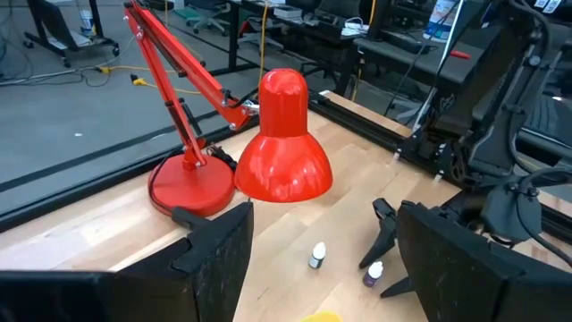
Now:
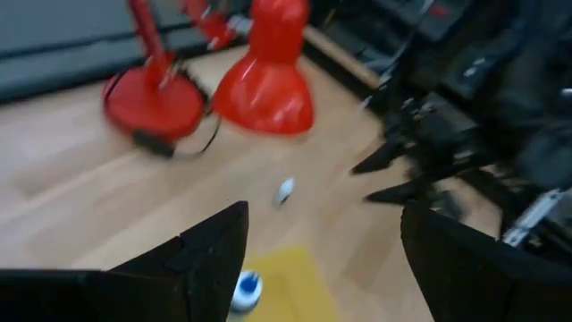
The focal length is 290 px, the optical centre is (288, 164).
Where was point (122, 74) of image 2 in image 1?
[163, 163]
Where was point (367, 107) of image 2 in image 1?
[401, 158]
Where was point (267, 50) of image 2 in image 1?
[276, 125]
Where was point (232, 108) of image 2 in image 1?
[252, 181]
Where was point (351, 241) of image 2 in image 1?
[399, 304]
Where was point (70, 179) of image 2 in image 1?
[119, 261]
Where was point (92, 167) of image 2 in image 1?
[138, 249]
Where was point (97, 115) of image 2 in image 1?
[144, 201]
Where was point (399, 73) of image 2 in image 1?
[427, 122]
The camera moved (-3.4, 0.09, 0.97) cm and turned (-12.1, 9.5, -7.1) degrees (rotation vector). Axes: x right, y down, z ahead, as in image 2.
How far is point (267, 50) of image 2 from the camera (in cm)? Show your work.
Same point in image 1: (276, 125)
Lens distortion: small
Corrected for the turn = (276, 125) rotated by (12.1, -9.5, 7.1) degrees = (234, 54)
Shift in x = 234 − 267 = -33 px
Pixels from centre = 234 − 288 = -54 px
Depth = (focal length × move right − pixels from centre × move ahead) ÷ shift = (290 × (-3.4) − (-54) × 0.97) ÷ (-33) = (-986 − (-52.38)) ÷ (-33) = -933.62 ÷ (-33) = 28.3 cm
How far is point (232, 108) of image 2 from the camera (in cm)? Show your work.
Same point in image 1: (252, 181)
Lens distortion: small
Corrected for the turn = (252, 181) rotated by (12.1, -9.5, 7.1) degrees = (203, 111)
Shift in x = 203 − 232 = -29 px
Pixels from centre = 203 − 288 = -85 px
Depth = (focal length × move right − pixels from centre × move ahead) ÷ shift = (290 × (-3.4) − (-85) × 0.97) ÷ (-29) = (-986 − (-82.45)) ÷ (-29) = -903.55 ÷ (-29) = 31.2 cm
